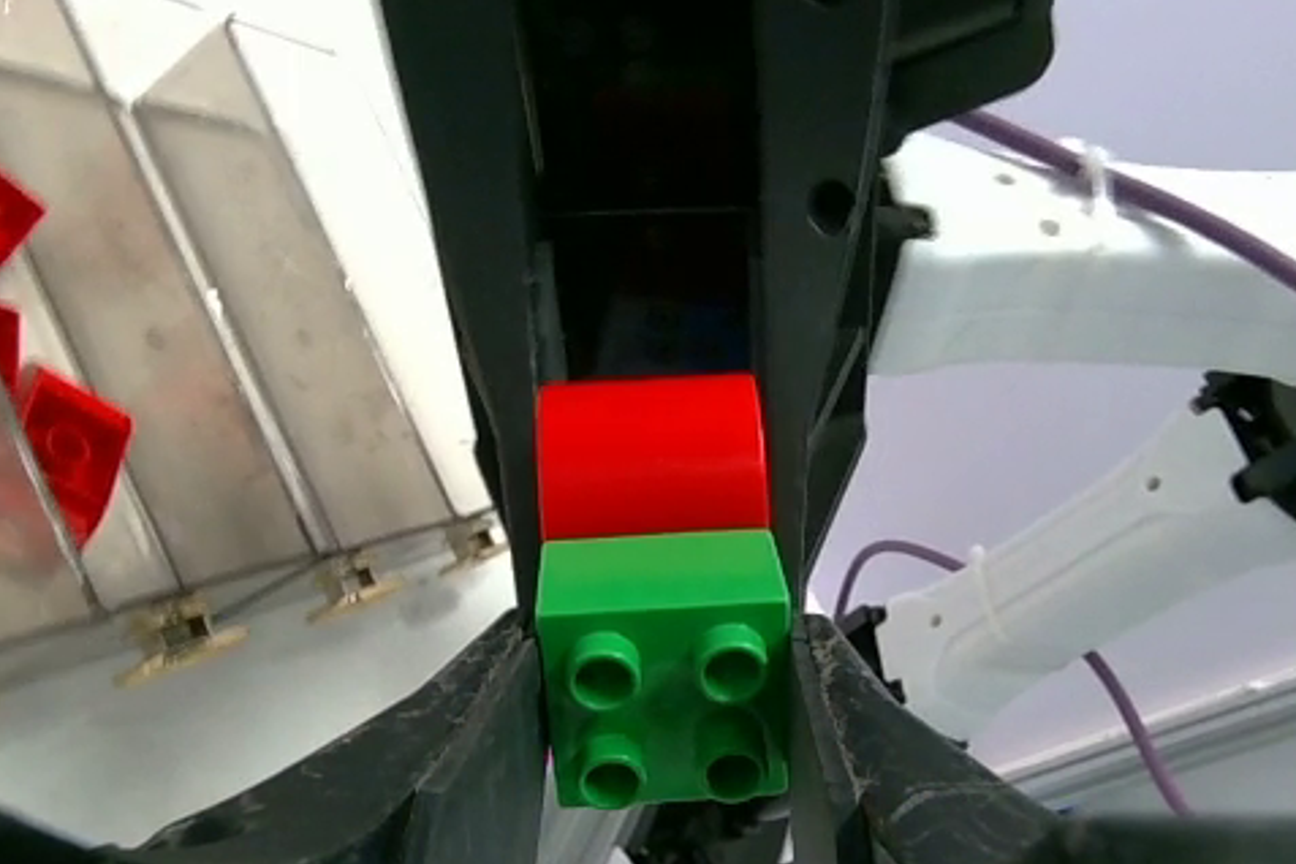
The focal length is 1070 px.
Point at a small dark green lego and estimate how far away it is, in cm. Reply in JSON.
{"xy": [664, 628], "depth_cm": 13.2}
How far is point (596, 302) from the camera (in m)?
0.21
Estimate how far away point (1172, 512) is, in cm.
42.4
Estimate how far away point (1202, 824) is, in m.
0.03
